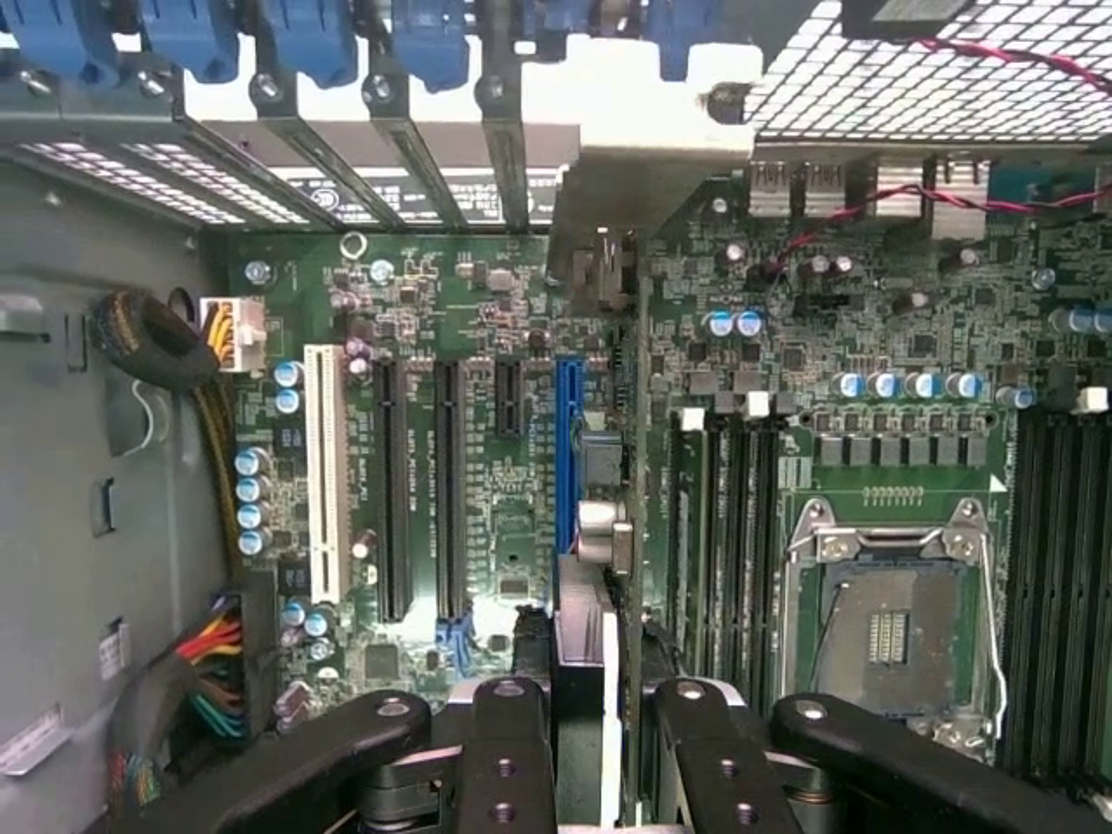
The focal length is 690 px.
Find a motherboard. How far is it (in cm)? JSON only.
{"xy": [836, 390], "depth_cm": 23.3}
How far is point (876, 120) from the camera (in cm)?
18.1
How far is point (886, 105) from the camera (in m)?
0.169
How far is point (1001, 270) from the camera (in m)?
0.236
